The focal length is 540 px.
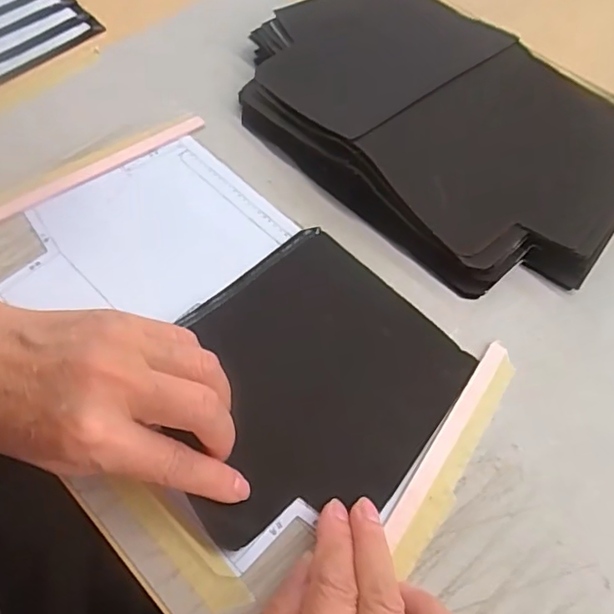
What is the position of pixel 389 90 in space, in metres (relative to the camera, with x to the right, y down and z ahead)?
(0.055, -0.147, 0.371)

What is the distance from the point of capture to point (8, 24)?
0.425 meters

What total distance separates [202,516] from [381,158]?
0.238 metres

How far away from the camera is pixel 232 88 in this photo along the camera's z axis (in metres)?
0.408

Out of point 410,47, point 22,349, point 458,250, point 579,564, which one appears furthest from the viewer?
point 410,47

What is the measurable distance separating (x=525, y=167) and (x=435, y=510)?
9.12 inches

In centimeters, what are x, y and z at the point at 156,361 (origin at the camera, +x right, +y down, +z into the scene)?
(-6.8, 2.4, 24.2)

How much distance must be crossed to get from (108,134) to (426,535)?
0.337 metres

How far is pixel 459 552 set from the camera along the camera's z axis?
273mm

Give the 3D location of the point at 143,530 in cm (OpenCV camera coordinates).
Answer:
(-8.1, 11.0, 26.6)

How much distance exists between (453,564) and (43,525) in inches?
11.32

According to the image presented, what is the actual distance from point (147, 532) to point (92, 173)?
0.238 metres

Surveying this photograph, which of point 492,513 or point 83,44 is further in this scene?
point 83,44

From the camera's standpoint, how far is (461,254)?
0.335m

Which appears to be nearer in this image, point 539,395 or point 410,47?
point 539,395

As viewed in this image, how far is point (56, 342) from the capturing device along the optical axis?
236mm

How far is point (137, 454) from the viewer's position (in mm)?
230

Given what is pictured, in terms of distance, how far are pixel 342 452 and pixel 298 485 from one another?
29 mm

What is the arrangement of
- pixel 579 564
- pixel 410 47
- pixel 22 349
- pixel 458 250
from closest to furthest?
pixel 22 349, pixel 579 564, pixel 458 250, pixel 410 47

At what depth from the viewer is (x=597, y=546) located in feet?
0.917

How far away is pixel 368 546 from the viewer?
0.250 metres

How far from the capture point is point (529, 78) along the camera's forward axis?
0.395m

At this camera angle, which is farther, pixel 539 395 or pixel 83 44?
pixel 83 44
